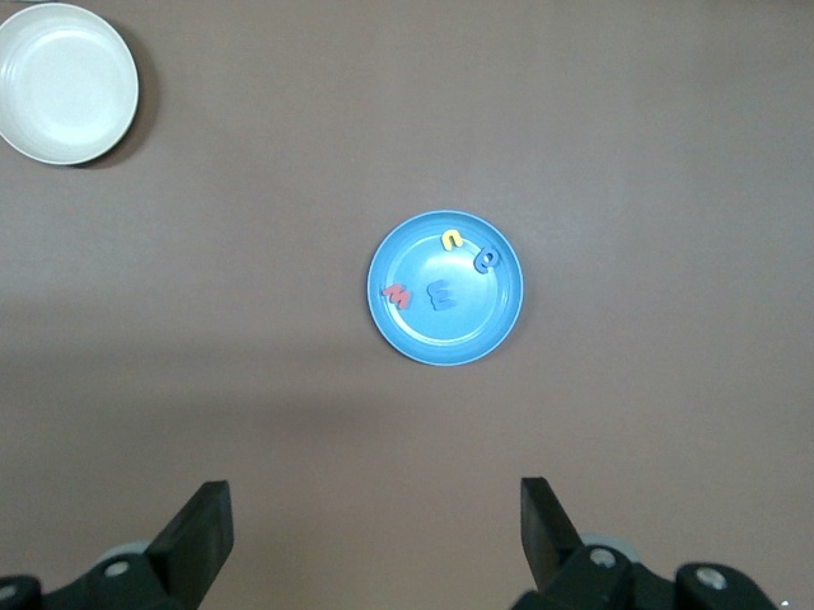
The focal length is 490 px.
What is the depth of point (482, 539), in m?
0.672
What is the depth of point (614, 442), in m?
0.659
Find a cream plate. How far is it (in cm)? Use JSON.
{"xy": [65, 83], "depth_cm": 63.3}
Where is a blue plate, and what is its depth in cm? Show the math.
Pixel: (445, 341)
Edges: (366, 287), (524, 287)
Apparent size = 524 − 366 = 158 px
Physical size ≈ 20.1 cm
Depth = focal length × physical size ÷ apparent size = 490 × 20.1 ÷ 158 = 62.3 cm
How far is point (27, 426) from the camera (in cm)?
67.3
